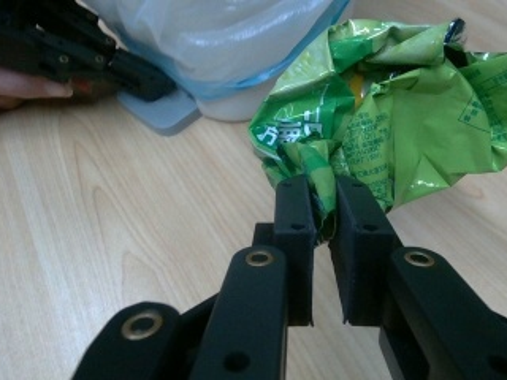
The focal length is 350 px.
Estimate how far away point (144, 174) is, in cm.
24.8
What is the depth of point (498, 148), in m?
0.123
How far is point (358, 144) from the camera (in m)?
0.121
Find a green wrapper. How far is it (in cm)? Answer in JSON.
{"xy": [400, 111], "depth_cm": 12.1}
